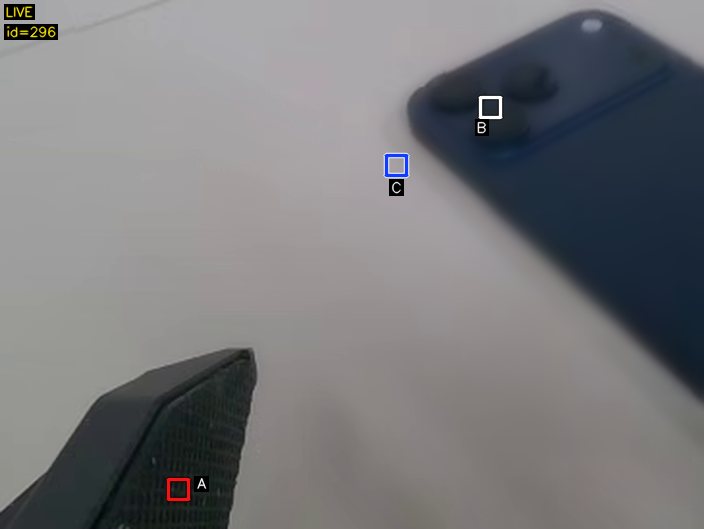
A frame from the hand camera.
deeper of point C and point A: point C
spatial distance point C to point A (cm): 15.3
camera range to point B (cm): 20.3
